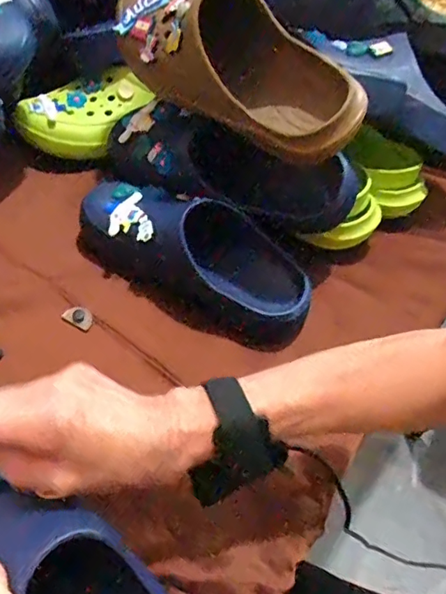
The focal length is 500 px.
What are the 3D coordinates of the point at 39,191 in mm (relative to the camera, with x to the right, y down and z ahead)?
(-241, -138, 649)

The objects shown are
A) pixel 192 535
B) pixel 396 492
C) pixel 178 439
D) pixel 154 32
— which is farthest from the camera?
pixel 396 492

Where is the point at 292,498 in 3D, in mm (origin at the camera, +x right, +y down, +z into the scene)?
(56, 160, 408)

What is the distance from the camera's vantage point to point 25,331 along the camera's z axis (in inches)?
19.04

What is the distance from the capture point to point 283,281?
499 mm

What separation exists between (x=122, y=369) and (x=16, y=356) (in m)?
0.10

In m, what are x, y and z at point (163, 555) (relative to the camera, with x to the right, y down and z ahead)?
(-0.043, 0.188, 0.374)

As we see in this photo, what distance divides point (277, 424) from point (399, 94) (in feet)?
1.44

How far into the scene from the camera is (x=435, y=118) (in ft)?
1.89

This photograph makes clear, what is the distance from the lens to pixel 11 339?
47.6cm

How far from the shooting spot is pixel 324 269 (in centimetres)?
55.8

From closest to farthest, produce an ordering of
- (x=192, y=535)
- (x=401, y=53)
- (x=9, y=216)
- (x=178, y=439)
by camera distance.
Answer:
1. (x=178, y=439)
2. (x=192, y=535)
3. (x=401, y=53)
4. (x=9, y=216)

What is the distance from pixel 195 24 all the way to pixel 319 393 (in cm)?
31.9

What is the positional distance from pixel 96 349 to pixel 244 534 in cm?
20.8

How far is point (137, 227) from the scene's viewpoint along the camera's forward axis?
49.2 centimetres

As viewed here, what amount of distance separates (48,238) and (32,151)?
0.382ft

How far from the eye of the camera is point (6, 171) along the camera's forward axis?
61.8 centimetres

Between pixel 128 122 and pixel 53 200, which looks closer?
pixel 128 122

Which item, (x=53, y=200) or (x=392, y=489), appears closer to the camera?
(x=53, y=200)

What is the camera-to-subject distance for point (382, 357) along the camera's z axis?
1.077 ft

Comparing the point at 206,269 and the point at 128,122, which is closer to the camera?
the point at 206,269

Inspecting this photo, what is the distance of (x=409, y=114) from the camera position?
1.942 ft

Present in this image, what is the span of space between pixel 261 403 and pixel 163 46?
1.127ft
